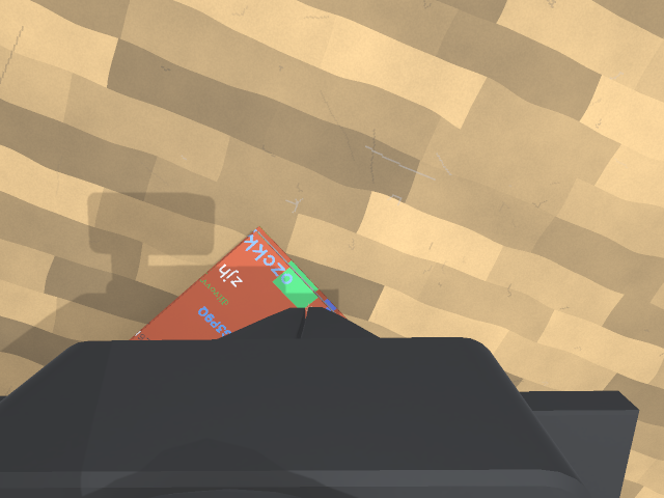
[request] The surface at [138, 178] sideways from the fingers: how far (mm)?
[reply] Just about 81 millimeters left.
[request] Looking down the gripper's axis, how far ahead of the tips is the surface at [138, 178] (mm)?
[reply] About 70 millimeters.
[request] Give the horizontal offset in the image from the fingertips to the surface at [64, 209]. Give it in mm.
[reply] Probably 116 millimeters left.
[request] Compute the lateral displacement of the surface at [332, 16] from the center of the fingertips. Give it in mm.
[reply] Around 7 millimeters right.
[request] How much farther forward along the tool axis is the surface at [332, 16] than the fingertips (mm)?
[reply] Looks like 71 millimeters.
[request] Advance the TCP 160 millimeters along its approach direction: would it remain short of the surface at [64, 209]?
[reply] No
